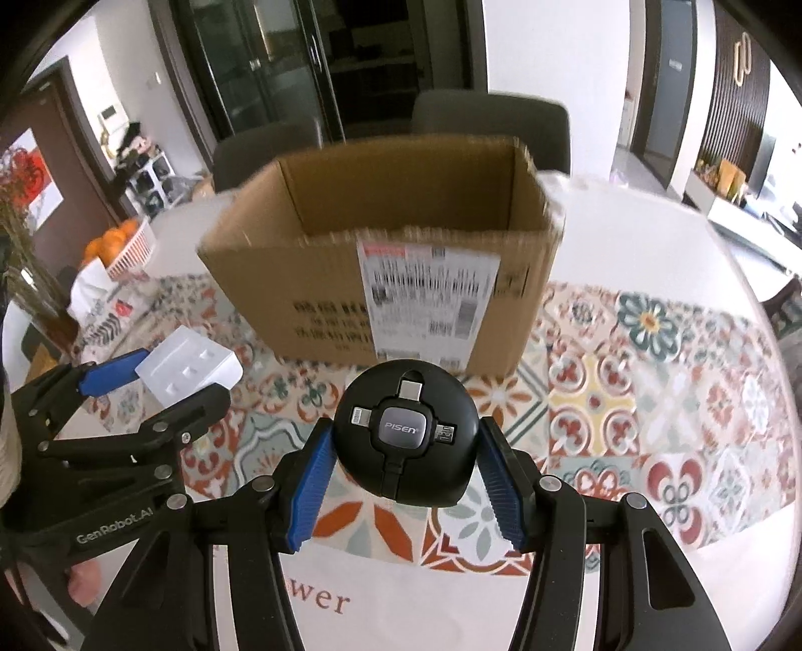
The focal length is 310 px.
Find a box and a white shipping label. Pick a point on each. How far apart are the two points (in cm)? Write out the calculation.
Box: at (282, 256), depth ≈ 17.0 cm
White shipping label: at (427, 297), depth ≈ 18.4 cm
Difference in the image plane ≈ 9.0 cm
Depth difference = 18.4 - 17.0 = 1.4 cm
Straight-line distance = √(difference in the image plane² + depth difference²) = √(9.0² + 1.4²) = 9.1 cm
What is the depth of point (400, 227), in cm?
31.1
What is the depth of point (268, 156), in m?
0.586
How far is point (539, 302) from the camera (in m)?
0.175
